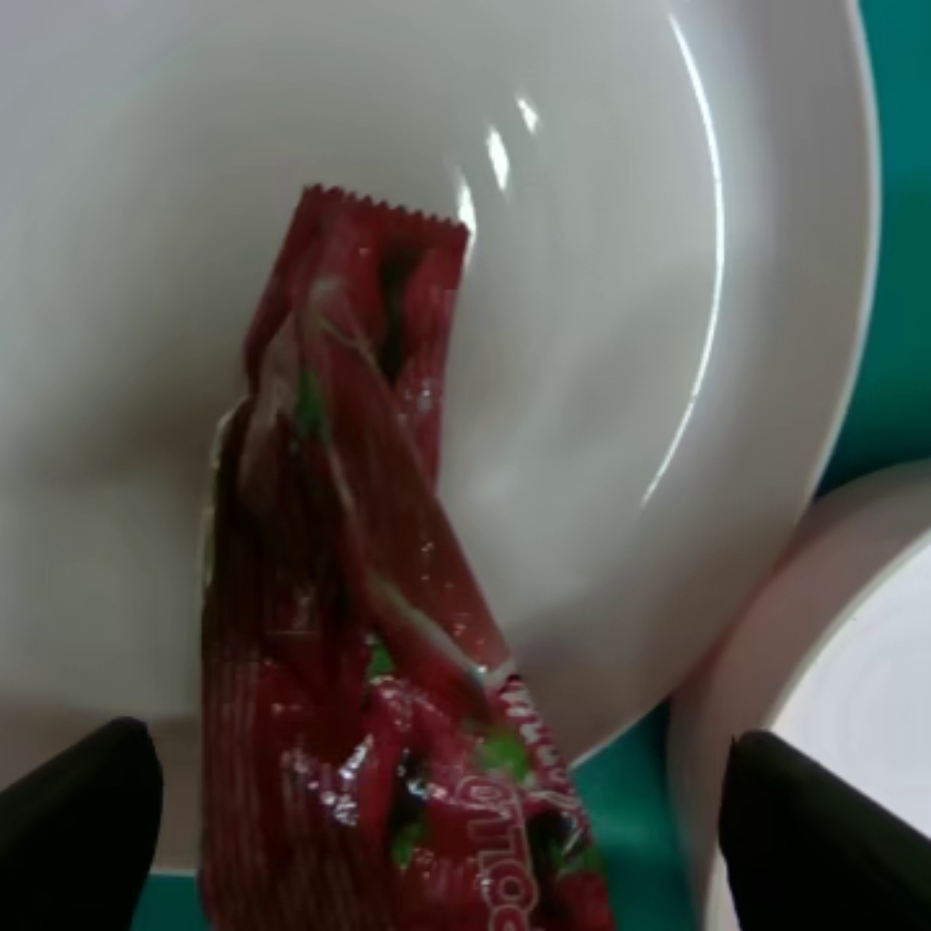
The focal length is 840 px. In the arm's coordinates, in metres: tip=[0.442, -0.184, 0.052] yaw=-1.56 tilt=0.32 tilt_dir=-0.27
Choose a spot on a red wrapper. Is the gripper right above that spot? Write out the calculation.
Red wrapper: pixel (394, 815)
Going straight down, the gripper lands at: (434, 761)
Offset right in the image ≈ -0.005 m
Offset up in the image ≈ -0.007 m
Image right, in the arm's axes = (cos(yaw), sin(yaw)) = (cos(-1.56), sin(-1.56)) = (0.011, -1.000)
Image up, in the arm's axes = (-sin(yaw), cos(yaw)) = (1.000, 0.011)
Move = offset right · image right + offset up · image up = -0.005 · (0.011, -1.000) + (-0.007) · (1.000, 0.011) = (-0.007, 0.005) m
Goal = tip + move = (0.442, -0.184) + (-0.007, 0.005) = (0.435, -0.179) m
Length of the move = √((-0.007)² + 0.005²) = 0.009 m
Lined up (within 0.02 m)? 0.009 < 0.02, so yes
